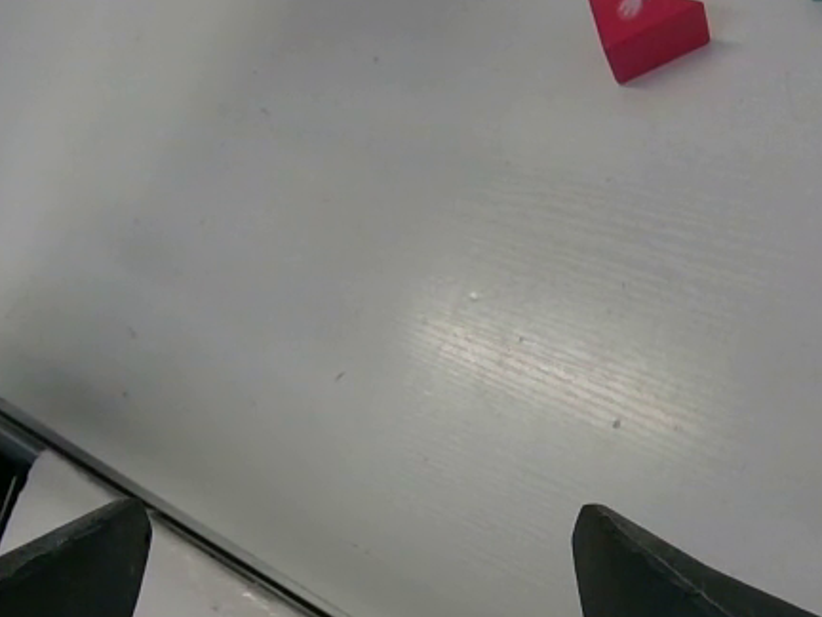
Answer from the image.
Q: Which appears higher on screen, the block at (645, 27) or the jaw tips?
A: the block at (645, 27)
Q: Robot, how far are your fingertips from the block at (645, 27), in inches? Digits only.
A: 10.7
